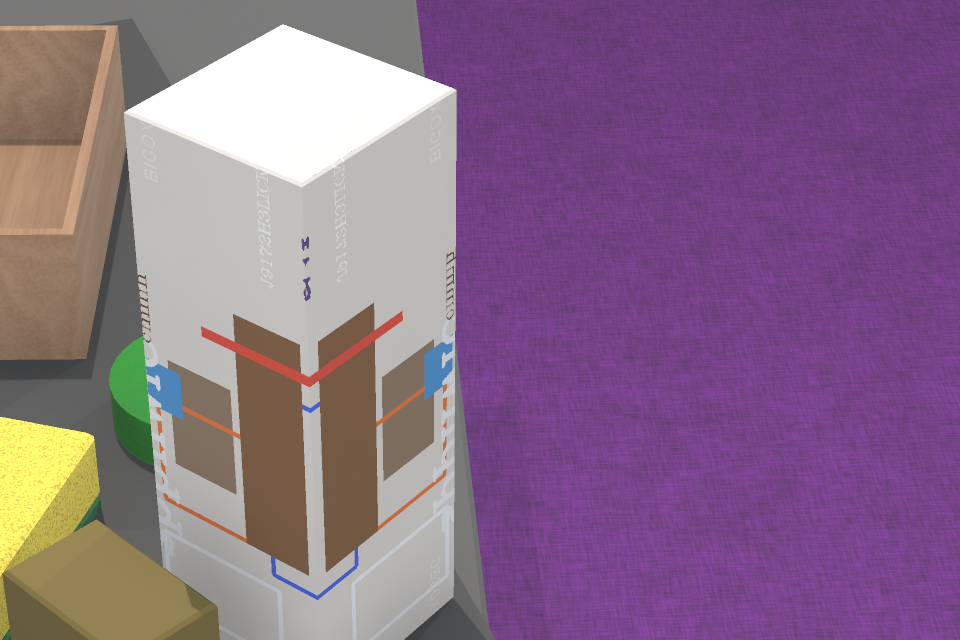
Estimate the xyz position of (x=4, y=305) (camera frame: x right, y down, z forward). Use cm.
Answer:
(-18.0, -0.5, 88.2)

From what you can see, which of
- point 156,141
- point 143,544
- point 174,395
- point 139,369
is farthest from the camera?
point 139,369

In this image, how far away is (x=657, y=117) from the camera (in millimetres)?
2915

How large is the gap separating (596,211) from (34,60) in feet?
5.752

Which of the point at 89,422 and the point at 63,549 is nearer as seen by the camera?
the point at 63,549

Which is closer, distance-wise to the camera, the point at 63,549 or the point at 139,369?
the point at 63,549

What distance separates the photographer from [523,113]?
2.919 m

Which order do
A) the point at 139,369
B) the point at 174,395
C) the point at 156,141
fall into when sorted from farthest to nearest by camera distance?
the point at 139,369
the point at 174,395
the point at 156,141

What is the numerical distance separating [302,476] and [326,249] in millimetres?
77

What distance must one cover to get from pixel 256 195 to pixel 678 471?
1712 millimetres

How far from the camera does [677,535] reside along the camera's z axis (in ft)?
7.355

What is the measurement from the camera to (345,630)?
2.404ft

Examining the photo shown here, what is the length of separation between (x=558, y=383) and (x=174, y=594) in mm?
1755

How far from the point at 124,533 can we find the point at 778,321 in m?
1.793

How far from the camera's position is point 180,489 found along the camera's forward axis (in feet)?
2.397

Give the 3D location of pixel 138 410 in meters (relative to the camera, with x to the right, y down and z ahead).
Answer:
(-0.123, 0.033, 0.838)

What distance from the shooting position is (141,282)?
2.275 feet

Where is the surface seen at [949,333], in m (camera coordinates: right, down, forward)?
(0.511, 0.015, 2.529)

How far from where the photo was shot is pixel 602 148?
285.0 cm

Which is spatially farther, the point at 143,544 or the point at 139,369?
the point at 139,369

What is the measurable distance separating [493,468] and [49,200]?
1.367 meters

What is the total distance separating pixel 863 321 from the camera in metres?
2.546

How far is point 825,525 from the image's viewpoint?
2.257 meters
